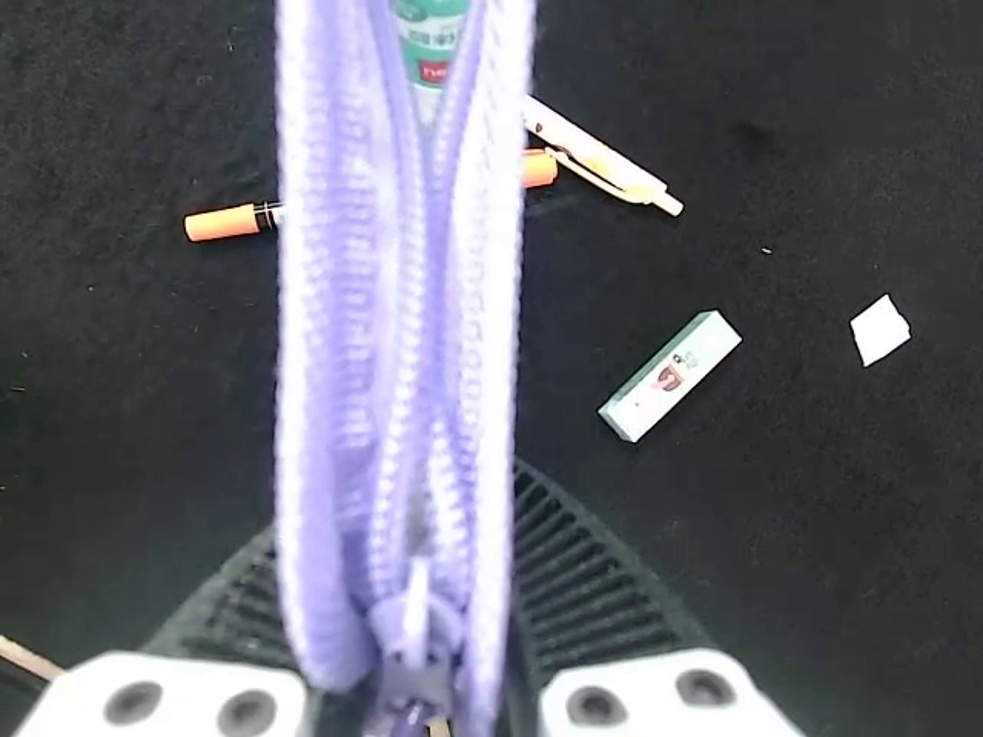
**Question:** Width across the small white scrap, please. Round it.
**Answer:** It's about 2 centimeters across.

